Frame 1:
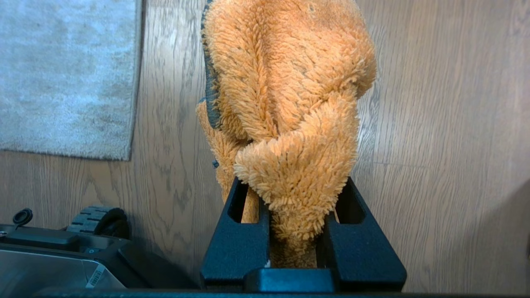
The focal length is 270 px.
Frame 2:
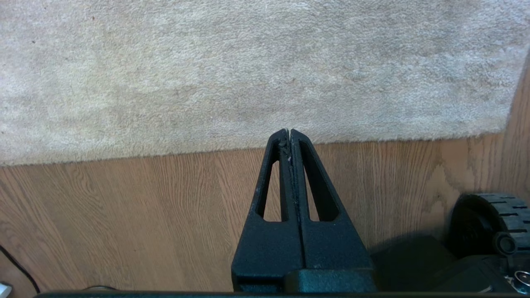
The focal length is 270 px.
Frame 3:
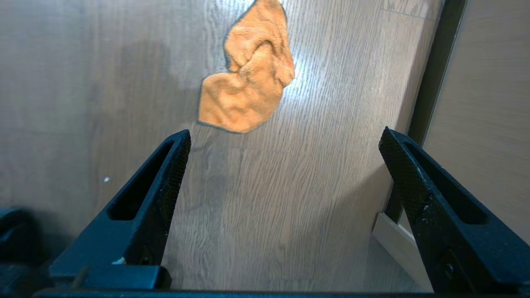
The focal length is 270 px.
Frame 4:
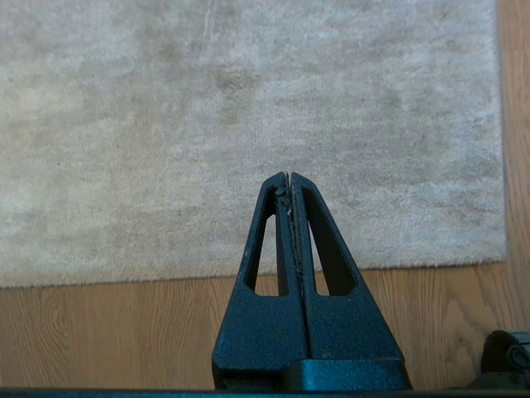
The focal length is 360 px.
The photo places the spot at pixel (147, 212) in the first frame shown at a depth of 59.7 centimeters.
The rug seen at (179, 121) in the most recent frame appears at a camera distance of 60.7 centimeters.
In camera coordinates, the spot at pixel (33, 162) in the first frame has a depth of 59.4 centimeters.
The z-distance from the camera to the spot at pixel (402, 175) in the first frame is 58.1 centimeters.
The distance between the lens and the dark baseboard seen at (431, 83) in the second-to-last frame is 52.5 centimeters.
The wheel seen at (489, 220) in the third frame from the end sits 41.6 centimeters from the camera.
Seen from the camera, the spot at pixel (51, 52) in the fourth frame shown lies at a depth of 61.9 centimeters.
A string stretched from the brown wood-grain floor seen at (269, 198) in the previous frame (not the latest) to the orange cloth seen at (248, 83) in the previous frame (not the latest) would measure 24.6 centimeters.
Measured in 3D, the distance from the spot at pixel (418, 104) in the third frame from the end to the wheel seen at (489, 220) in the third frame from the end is 21.6 centimeters.
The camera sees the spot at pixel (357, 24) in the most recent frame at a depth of 59.9 centimeters.
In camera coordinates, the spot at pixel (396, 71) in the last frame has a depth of 59.4 centimeters.
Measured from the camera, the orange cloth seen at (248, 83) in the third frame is 48.1 centimeters away.
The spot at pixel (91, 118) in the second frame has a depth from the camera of 46.9 centimeters.
